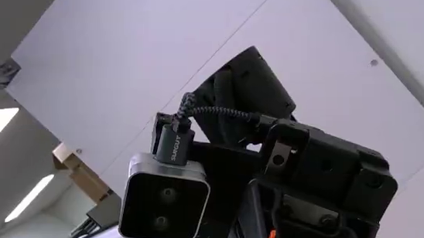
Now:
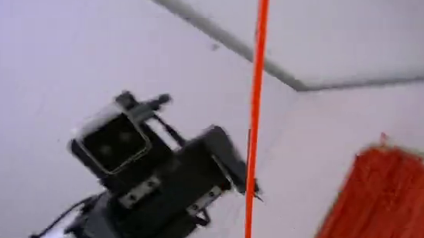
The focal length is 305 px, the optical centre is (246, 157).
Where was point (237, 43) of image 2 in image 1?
[401, 65]
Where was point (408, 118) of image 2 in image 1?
out of view
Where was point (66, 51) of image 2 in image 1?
[224, 27]
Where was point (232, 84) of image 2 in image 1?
[378, 108]
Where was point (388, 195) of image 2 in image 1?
out of view
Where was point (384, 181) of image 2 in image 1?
out of view
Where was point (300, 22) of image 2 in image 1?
out of view
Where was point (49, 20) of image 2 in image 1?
out of view
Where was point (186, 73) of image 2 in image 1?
[334, 83]
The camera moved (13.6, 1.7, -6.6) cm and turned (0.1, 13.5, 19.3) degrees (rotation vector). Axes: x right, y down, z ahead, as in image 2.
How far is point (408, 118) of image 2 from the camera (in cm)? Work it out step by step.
Match in image 1: out of view, so can't triangulate
Estimated depth: about 51.2 cm
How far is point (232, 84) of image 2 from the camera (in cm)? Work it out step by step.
Match in image 1: (378, 108)
Lens distortion: small
Corrected for the turn = (378, 108) rotated by (-0.1, -13.5, -19.3) degrees = (279, 85)
Parallax in x = 279 - 232 = 47 px
Pixels from centre = 279 - 246 = 33 px
Depth = (focal length * move right - pixels from centre * move ahead) / parallax = (305 * 13.6 - 33 * (-6.6)) / 47 = (4148 - (-217.8)) / 47 = 4365.8 / 47 = 92.9 cm
